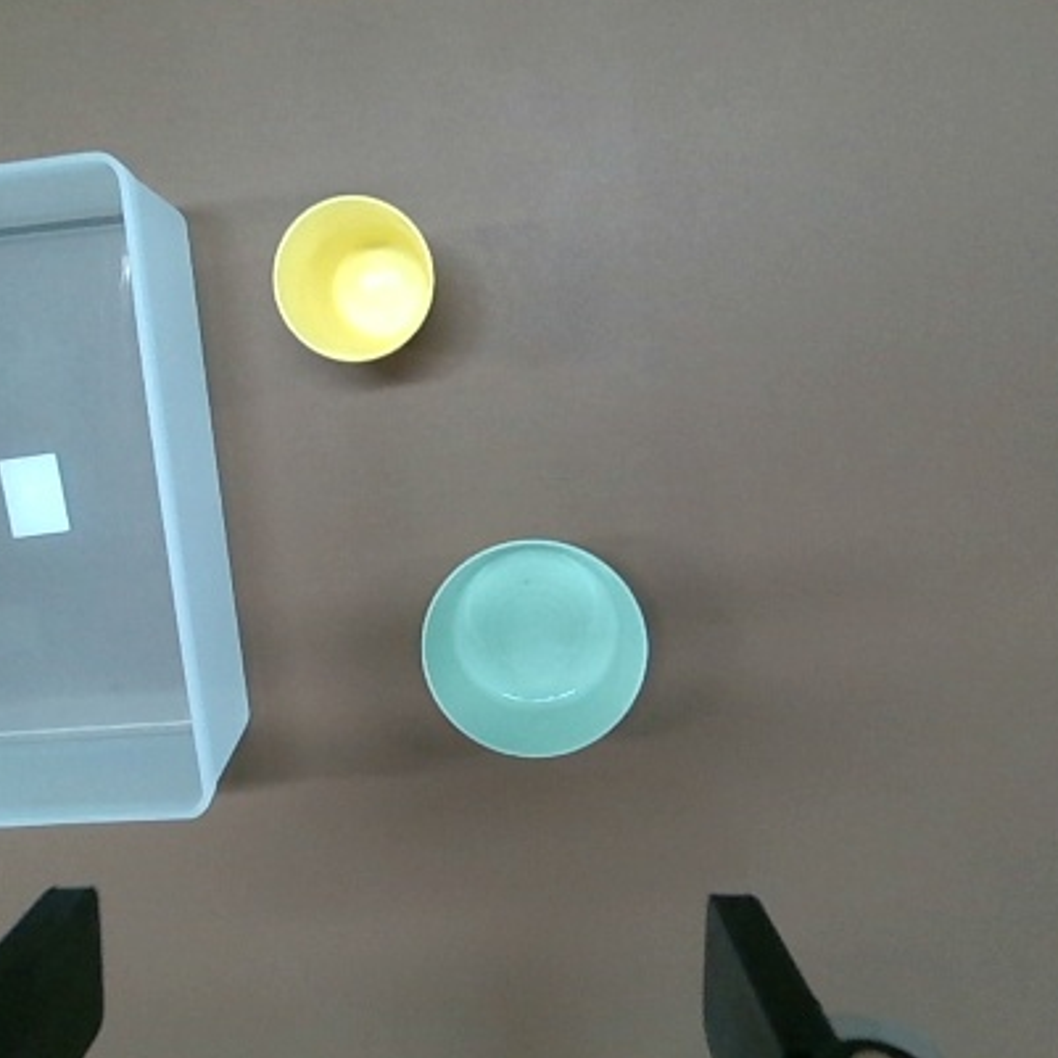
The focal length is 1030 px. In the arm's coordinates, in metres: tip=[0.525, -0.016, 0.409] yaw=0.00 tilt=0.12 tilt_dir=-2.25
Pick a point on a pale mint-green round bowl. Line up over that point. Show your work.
Pale mint-green round bowl: pixel (531, 629)
Going straight down, the gripper lands at: (512, 495)
Gap right in the picture ~ 0.010 m
Gap up in the picture ~ -0.078 m
Picture right, in the arm's axes = (cos(yaw), sin(yaw)) = (cos(0.00), sin(0.00)) = (1.000, 0.000)
Picture up, in the arm's axes = (-sin(yaw), cos(yaw)) = (0.000, 1.000)
Move = gap right * picture right + gap up * picture up = 0.010 * (1.000, 0.000) + (-0.078) * (0.000, 1.000) = (0.010, -0.078) m
Target = tip + move = (0.525, -0.016) + (0.010, -0.078) = (0.535, -0.094) m
Length of the move = sqrt(0.010**2 + (-0.078)**2) = 0.079 m
Lined up already (within 0.02 m)? 0.079 >= 0.02, so no
